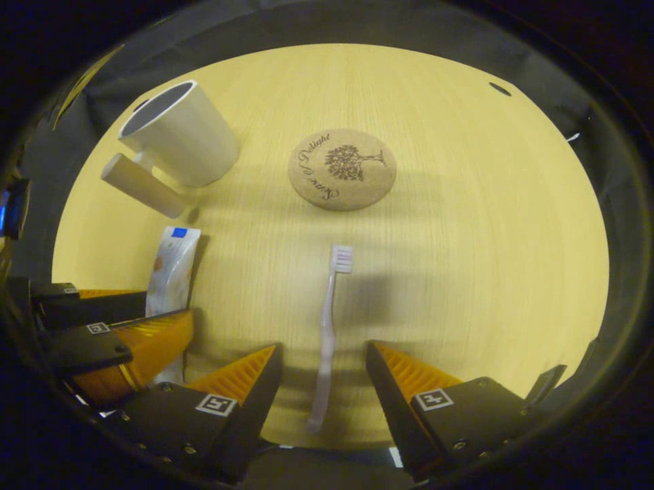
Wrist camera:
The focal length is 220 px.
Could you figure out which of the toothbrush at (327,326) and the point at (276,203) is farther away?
My answer is the point at (276,203).

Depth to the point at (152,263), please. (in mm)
Somewhere near 154 mm.

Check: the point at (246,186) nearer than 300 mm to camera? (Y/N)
Y

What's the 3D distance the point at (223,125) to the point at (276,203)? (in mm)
Close to 89 mm.

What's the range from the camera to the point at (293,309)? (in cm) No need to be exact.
The camera is 14 cm from the point at (293,309).

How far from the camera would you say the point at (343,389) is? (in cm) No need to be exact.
Approximately 12 cm.

